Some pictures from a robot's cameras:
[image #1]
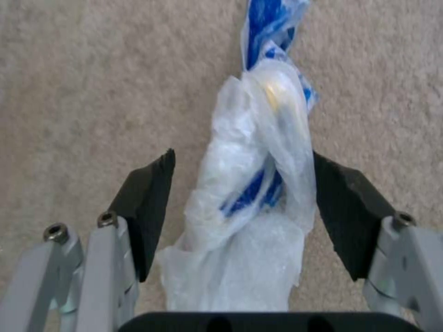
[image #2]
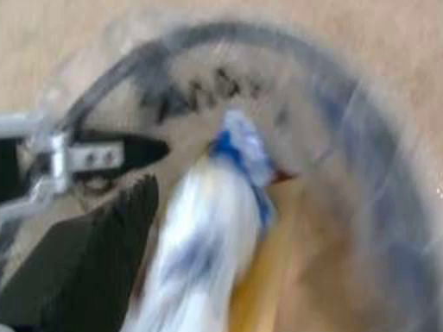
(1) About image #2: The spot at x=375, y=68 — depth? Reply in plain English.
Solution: The distance from the camera to the spot at x=375, y=68 is 70.5 cm.
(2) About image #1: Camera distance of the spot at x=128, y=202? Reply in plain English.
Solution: Along the camera's viewing axis, the spot at x=128, y=202 is 8.6 cm out.
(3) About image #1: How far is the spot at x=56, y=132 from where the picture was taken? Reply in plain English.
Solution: The range from the camera to the spot at x=56, y=132 is 17.1 cm.
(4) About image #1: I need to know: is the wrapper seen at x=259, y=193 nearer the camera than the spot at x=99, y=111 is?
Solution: yes
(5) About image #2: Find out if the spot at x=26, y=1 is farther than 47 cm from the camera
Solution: yes
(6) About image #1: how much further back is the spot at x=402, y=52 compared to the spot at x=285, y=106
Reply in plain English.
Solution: Seen from the camera, the spot at x=402, y=52 lies further off than the spot at x=285, y=106 by about 4.9 cm.
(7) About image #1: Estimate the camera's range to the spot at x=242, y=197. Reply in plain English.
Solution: From where the picture was taken, the spot at x=242, y=197 is about 11.8 cm away.
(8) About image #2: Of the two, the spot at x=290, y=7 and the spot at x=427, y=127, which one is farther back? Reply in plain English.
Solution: Of the pair the spot at x=290, y=7 and the spot at x=427, y=127, the one farther out is the spot at x=290, y=7.
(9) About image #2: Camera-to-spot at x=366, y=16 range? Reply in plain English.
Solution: The spot at x=366, y=16 lies at roughly 77.4 cm from the camera.
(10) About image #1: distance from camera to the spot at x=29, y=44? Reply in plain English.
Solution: The estimated depth of the spot at x=29, y=44 from the camera is 18.3 cm.
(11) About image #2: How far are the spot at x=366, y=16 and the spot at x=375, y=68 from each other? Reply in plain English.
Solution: The spot at x=366, y=16 and the spot at x=375, y=68 are 11.0 cm apart.
